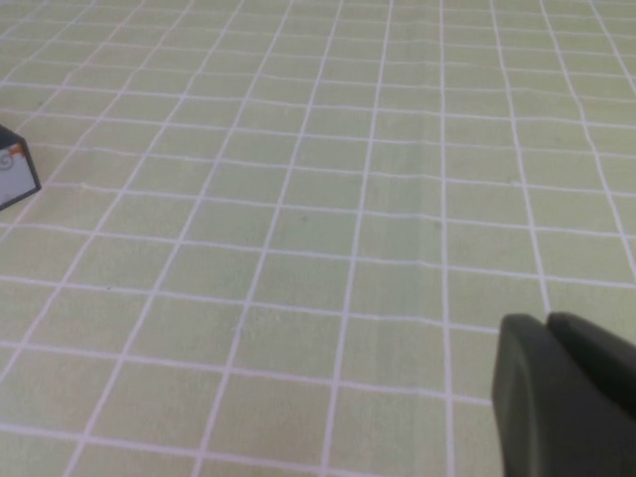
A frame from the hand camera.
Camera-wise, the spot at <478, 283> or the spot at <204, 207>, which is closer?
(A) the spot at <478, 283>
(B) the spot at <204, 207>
(A) the spot at <478, 283>
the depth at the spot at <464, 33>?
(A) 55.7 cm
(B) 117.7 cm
(A) 55.7 cm
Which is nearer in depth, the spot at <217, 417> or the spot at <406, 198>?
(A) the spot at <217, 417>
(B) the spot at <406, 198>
(A) the spot at <217, 417>
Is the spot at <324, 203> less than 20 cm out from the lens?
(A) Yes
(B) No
(B) No
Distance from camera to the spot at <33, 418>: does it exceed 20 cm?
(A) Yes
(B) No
(A) Yes
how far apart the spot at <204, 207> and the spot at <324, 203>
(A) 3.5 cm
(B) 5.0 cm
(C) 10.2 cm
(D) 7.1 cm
(D) 7.1 cm
